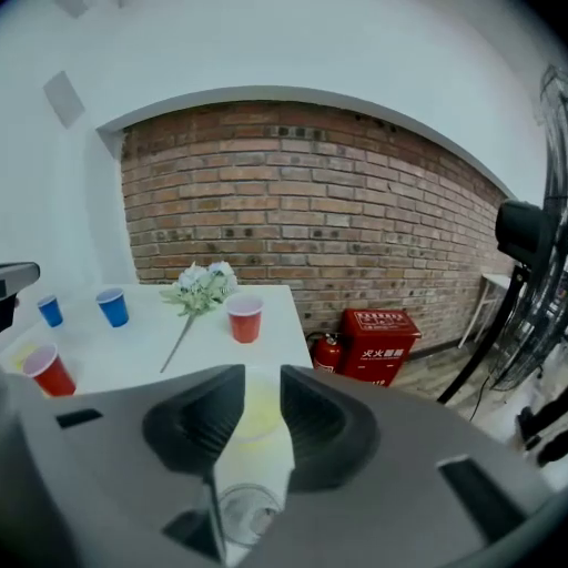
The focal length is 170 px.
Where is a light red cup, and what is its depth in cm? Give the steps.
Position in the image: (245, 308)
Edges: (244, 294), (244, 342)
Size in pixels = 342 - 294 = 48 px
Physical size ≈ 8.8 cm
Distance = focal length · physical size / size in pixels = 170 · 8.8 / 48 = 31.2 cm
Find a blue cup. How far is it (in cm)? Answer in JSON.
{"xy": [112, 302], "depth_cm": 29.2}
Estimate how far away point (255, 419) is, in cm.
17.3
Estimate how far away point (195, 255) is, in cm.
70.7
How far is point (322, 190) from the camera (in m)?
0.612
